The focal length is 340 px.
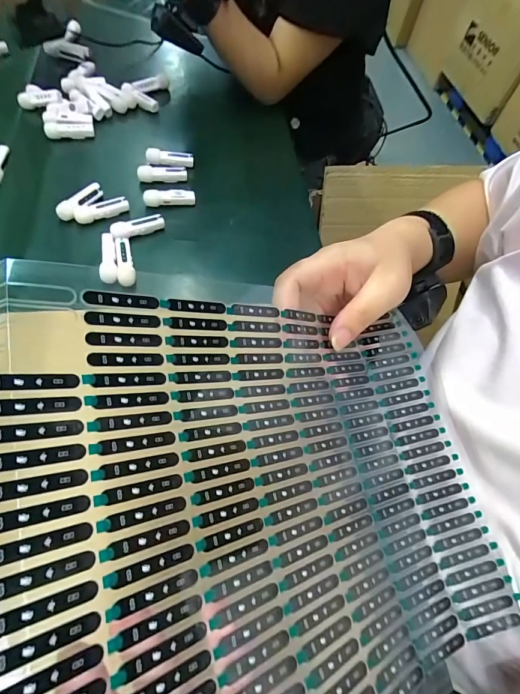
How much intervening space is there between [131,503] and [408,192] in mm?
679

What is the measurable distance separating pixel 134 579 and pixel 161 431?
0.177 feet

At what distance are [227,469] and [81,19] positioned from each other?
3.300 ft

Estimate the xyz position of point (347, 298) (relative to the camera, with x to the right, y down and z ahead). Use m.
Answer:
(0.064, -0.035, 0.254)

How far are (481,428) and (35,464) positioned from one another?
249mm

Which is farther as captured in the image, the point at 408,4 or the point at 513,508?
the point at 408,4

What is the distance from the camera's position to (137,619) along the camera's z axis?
0.11 meters

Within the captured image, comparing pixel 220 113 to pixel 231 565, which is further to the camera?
pixel 220 113

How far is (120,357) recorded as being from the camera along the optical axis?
0.473 ft

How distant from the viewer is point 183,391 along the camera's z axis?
0.16 m

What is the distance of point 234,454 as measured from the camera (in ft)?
0.53

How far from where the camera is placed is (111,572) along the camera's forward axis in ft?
0.36

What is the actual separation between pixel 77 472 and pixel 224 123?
0.67m

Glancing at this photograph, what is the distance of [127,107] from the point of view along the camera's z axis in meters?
0.55

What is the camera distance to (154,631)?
113 millimetres

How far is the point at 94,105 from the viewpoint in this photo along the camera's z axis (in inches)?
20.12

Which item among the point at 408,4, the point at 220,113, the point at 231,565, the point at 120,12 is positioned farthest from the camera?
the point at 408,4

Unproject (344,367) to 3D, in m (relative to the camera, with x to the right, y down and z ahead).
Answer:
(0.057, 0.014, 0.234)

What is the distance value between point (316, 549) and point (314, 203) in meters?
0.59

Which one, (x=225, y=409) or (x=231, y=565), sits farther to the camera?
(x=225, y=409)

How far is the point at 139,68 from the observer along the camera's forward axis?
2.158 ft

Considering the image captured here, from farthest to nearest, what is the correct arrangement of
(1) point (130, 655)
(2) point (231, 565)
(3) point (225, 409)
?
(3) point (225, 409), (2) point (231, 565), (1) point (130, 655)

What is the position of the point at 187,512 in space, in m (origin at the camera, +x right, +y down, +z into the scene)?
(-0.030, 0.068, 0.137)
